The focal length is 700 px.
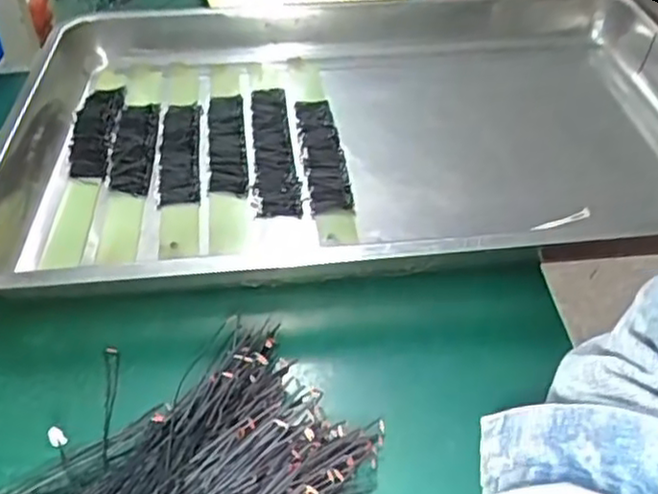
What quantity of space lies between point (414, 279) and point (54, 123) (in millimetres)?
366

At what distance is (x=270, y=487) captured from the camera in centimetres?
35.2

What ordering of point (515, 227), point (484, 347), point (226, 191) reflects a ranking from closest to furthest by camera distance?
point (484, 347), point (515, 227), point (226, 191)

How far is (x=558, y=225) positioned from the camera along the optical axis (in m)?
0.52

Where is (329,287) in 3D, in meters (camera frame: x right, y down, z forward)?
(0.000, 0.027, 0.477)

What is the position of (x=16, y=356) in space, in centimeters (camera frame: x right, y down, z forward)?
(-20.2, 7.1, 45.5)

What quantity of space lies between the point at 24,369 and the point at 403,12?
19.17 inches

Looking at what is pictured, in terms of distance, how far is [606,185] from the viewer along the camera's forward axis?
1.852 feet

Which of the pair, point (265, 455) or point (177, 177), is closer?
point (265, 455)

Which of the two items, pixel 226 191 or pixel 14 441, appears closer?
pixel 14 441

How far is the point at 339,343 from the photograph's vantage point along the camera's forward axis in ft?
1.52

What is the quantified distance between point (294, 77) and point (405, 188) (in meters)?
0.22

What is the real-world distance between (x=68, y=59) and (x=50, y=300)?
31.7 centimetres

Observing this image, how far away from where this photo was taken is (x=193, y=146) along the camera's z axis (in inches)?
23.35

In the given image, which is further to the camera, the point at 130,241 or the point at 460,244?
the point at 130,241

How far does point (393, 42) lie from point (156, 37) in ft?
0.78

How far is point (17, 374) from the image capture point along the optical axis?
17.48 inches

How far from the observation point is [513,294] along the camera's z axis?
0.47m

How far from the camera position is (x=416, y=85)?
0.70 meters

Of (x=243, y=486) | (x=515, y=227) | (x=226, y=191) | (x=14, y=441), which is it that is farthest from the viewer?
(x=226, y=191)

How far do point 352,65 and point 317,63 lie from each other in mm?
36

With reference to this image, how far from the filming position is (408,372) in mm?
443

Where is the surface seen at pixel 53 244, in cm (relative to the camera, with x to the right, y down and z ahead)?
(-21.0, -0.2, 53.4)
